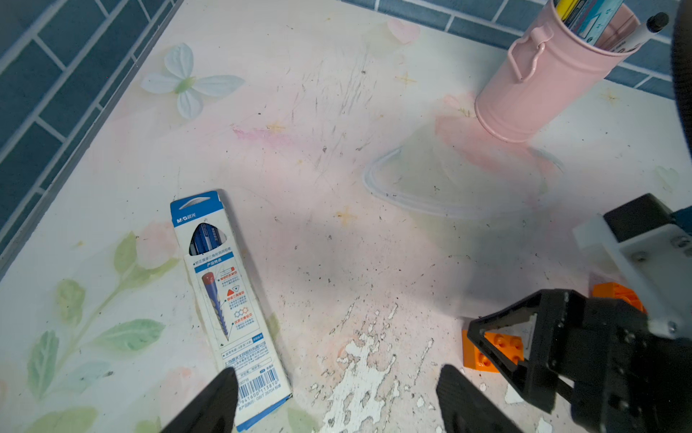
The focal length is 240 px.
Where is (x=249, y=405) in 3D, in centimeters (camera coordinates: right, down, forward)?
(-7.2, 13.1, 19.5)

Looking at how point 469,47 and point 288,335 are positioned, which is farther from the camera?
point 469,47

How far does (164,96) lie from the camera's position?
0.990 feet

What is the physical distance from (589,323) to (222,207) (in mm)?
295

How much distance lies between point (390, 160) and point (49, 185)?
423 millimetres

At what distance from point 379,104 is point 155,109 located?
11.04 inches

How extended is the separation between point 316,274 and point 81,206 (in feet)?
0.83

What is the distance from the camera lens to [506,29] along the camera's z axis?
0.39m

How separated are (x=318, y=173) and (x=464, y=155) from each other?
7.55 inches

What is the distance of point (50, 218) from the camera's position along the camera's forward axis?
0.24 metres

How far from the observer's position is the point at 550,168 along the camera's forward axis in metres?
0.32

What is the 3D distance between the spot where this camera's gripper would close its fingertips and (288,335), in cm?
14.8

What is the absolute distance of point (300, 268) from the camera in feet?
0.82

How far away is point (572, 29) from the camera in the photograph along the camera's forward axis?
23.1 cm

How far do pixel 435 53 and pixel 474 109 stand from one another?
10.8cm

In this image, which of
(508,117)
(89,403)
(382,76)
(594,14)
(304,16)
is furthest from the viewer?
(304,16)

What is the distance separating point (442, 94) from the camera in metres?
0.34

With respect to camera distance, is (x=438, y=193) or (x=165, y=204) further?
(x=438, y=193)

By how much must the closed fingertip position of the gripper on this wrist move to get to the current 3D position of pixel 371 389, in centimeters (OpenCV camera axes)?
(3.0, 8.5, 12.6)

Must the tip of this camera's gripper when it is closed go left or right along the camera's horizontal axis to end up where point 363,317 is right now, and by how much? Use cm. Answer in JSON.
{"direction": "right", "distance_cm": 2.4}

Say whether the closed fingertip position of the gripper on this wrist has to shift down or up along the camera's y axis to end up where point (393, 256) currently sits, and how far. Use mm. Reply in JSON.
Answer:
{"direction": "up", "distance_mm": 25}

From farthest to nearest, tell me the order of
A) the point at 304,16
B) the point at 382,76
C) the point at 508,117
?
the point at 304,16 → the point at 382,76 → the point at 508,117

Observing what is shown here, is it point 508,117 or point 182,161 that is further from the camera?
point 508,117

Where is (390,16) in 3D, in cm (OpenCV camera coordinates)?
(8.3, -32.0, 38.7)

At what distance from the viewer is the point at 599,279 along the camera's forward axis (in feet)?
0.92

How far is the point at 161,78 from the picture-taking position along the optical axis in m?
0.31

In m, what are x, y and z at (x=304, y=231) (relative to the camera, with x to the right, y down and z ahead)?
(-0.036, 0.001, 0.263)
